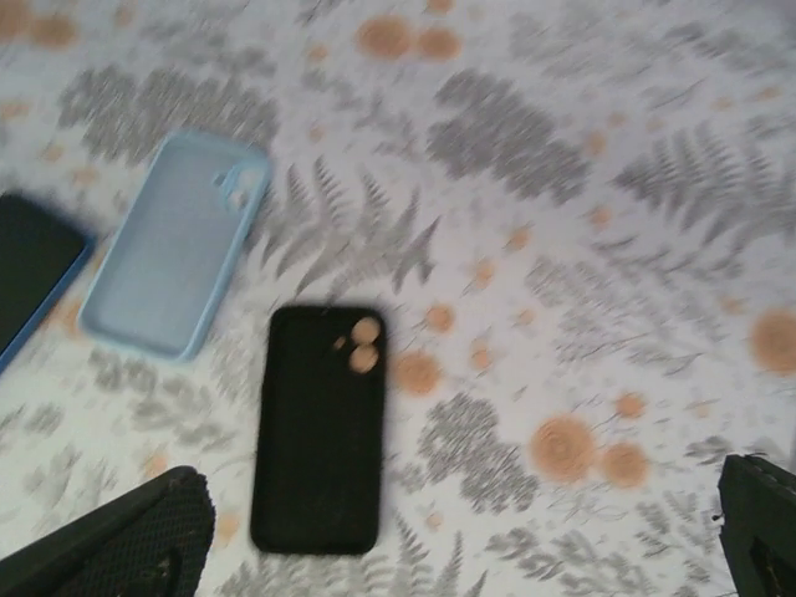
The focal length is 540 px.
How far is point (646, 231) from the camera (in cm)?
38.0
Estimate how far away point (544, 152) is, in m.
0.390
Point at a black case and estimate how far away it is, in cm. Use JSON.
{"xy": [317, 429], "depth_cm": 33.2}
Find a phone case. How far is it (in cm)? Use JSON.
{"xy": [174, 246], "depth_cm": 35.4}
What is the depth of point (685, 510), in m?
0.338
